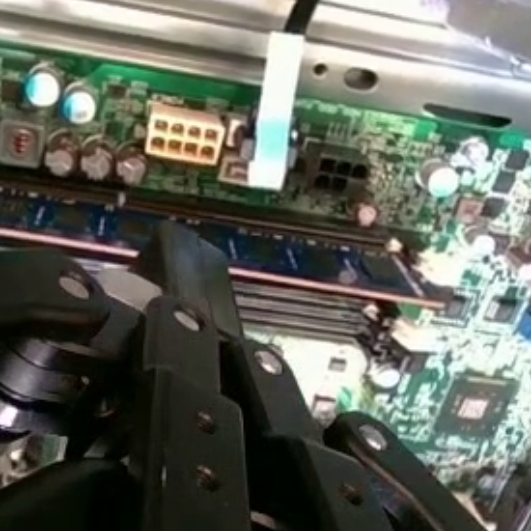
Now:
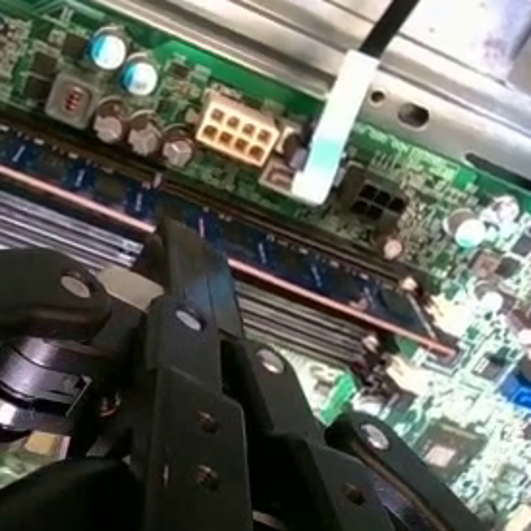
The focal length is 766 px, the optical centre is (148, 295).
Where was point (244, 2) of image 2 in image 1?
[167, 10]
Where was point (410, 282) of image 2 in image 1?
[395, 244]
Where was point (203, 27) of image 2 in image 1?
[132, 43]
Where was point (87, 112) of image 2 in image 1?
[38, 151]
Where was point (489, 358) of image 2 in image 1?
[498, 301]
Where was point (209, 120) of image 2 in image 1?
[154, 132]
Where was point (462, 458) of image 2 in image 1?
[497, 406]
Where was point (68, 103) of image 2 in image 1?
[17, 146]
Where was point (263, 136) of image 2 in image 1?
[210, 134]
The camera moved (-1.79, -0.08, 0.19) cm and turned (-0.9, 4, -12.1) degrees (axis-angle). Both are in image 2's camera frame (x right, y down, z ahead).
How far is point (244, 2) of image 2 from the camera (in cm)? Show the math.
Same point in image 1: (167, 10)
Lens distortion: small
Without the rotation = (167, 10) rotated by (0.9, -4, 12.1) degrees = (175, 2)
Shift in x = 175 - 244 = -69 px
Pixels from centre = 175 - 148 = 27 px
Depth = (focal length * move right - pixels from centre * move ahead) / shift = (766 * (-1.79) - 27 * 0.19) / (-69) = (-1371.14 - 5.13) / (-69) = -1376.27 / (-69) = 19.9 cm
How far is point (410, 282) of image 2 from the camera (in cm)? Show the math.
Same point in image 1: (395, 244)
Lens distortion: small
Without the rotation = (395, 244) rotated by (0.9, -4, 12.1) degrees = (344, 279)
Shift in x = 344 - 410 = -66 px
Pixels from centre = 344 - 148 = 196 px
Depth = (focal length * move right - pixels from centre * move ahead) / shift = (766 * (-1.79) - 196 * 0.19) / (-66) = (-1371.14 - 37.24) / (-66) = -1408.38 / (-66) = 21.3 cm
